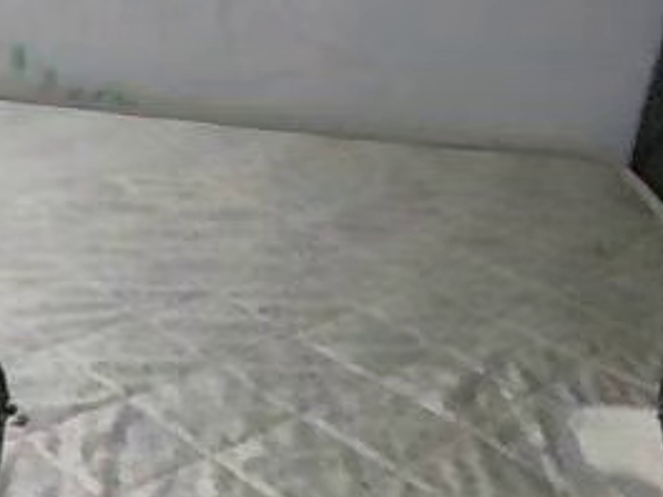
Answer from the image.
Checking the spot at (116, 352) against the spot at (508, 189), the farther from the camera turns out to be the spot at (508, 189).
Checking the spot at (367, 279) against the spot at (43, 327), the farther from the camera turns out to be the spot at (367, 279).
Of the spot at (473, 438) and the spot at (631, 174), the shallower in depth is the spot at (473, 438).
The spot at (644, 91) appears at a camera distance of 141.0 centimeters.
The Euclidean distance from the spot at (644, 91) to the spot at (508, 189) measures 26.1 centimeters.
